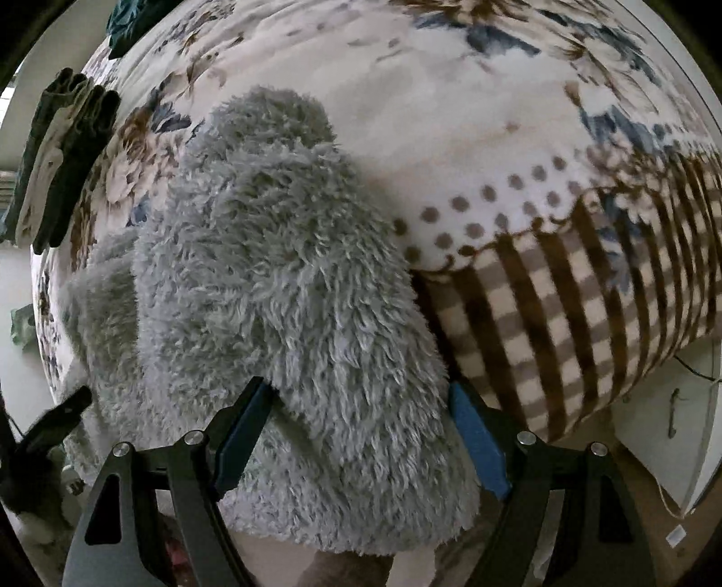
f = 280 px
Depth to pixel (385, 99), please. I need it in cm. 13.7
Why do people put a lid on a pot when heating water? A lid keeps the heat in, so the water boils sooner.
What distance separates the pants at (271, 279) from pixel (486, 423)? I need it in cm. 9.6
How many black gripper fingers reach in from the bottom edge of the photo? Two black gripper fingers reach in from the bottom edge.
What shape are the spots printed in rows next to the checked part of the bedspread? The spots are round.
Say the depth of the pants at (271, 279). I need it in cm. 10.9
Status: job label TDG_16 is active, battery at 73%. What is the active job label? The active job label is TDG_16.
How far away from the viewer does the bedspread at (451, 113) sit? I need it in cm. 13.0
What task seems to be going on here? Folding clothes on a bed
